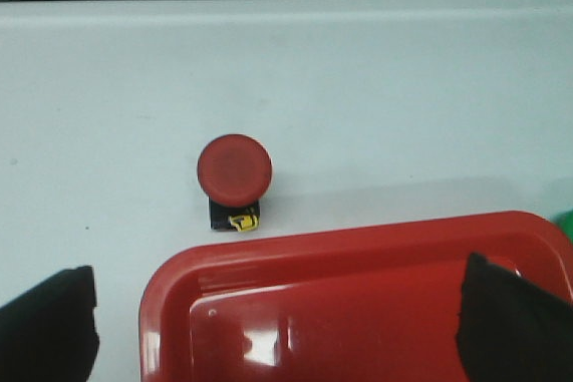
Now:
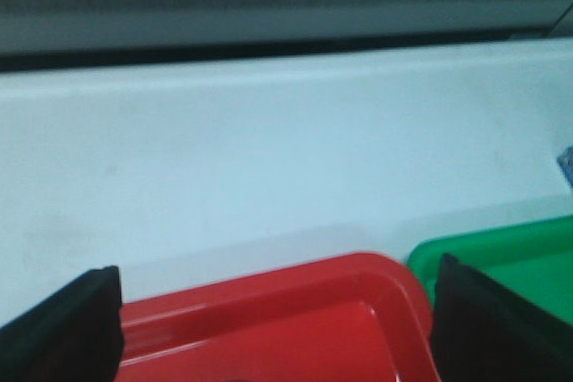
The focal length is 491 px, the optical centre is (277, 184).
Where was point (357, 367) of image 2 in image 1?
hidden
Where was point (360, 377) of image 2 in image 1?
hidden
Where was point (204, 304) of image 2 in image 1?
[358, 246]
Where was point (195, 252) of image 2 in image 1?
[341, 192]
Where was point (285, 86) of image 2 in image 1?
[438, 24]
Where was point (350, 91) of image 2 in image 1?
[508, 33]
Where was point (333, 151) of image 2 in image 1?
[485, 100]
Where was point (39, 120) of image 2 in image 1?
[197, 49]
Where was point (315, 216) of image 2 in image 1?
[461, 167]
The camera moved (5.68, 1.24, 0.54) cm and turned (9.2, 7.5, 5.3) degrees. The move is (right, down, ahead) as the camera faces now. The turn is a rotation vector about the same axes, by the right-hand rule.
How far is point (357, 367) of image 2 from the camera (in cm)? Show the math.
In image 1: hidden, so can't triangulate
Estimated depth: about 31.1 cm
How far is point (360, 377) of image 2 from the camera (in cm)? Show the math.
In image 1: hidden, so can't triangulate
Estimated depth: about 30.8 cm
